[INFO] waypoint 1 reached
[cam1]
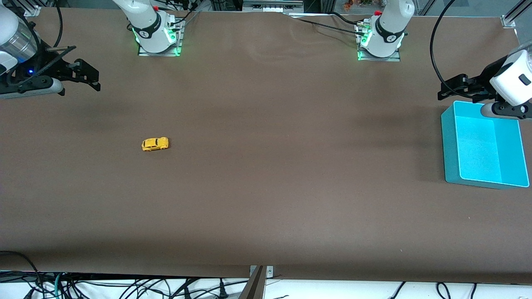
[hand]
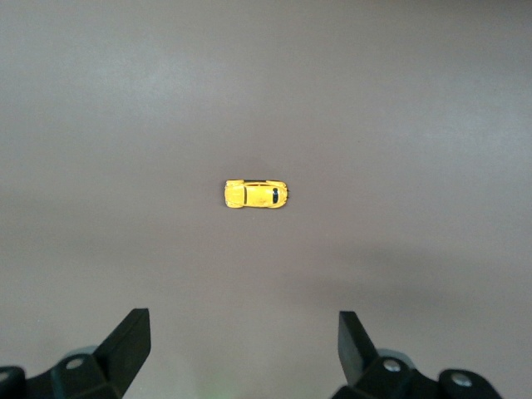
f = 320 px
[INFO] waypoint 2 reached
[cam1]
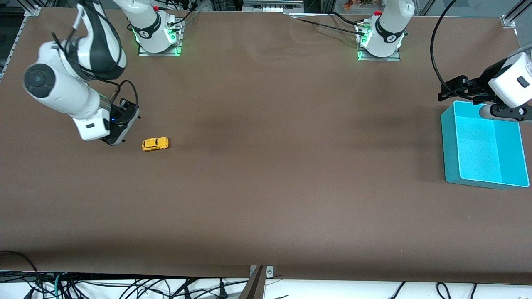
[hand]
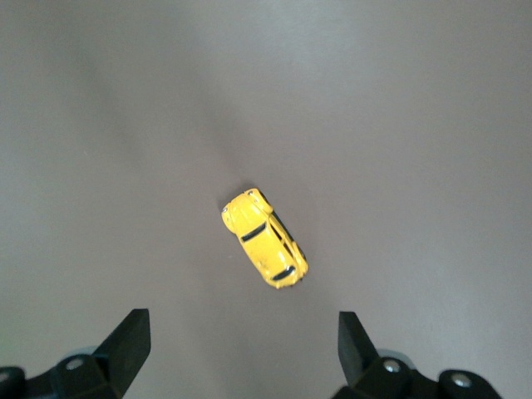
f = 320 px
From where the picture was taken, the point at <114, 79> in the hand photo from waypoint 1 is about 54.1 centimeters away.
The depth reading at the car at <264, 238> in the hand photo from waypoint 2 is 30.2 centimeters.
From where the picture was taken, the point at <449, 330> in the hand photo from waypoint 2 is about 32.7 centimeters away.
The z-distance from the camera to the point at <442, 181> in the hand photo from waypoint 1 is 54.5 centimeters.
